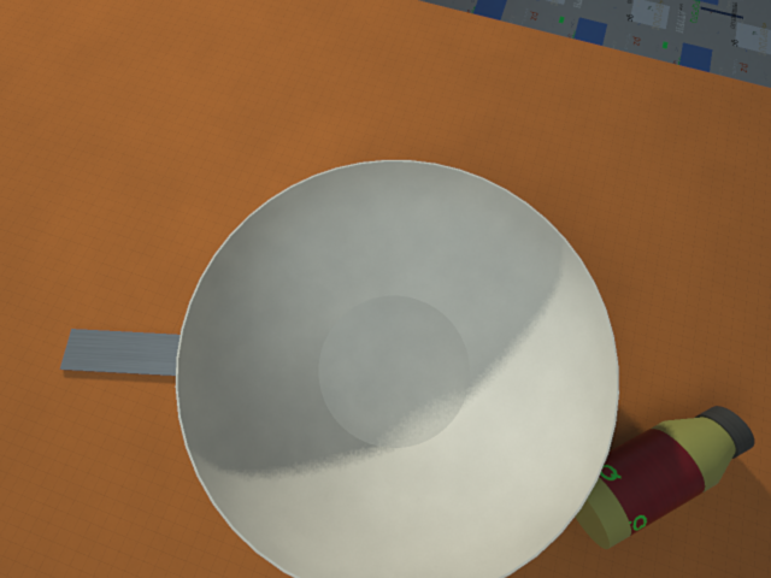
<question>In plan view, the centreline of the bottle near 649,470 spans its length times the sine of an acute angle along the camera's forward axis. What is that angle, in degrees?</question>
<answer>26</answer>
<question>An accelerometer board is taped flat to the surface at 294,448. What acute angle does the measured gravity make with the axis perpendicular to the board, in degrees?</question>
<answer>34</answer>
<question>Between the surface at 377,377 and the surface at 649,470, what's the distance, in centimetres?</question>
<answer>17.6</answer>
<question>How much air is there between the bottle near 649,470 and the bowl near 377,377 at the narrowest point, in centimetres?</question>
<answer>2.2</answer>
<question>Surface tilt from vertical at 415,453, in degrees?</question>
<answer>62</answer>
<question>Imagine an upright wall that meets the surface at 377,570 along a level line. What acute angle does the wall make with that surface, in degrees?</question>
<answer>24</answer>
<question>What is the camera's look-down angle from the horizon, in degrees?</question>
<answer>71</answer>
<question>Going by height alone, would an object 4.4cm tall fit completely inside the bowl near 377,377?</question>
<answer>yes</answer>
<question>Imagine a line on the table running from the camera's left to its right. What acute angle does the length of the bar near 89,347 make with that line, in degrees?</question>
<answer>3</answer>
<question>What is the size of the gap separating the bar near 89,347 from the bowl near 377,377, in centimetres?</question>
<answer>3.9</answer>
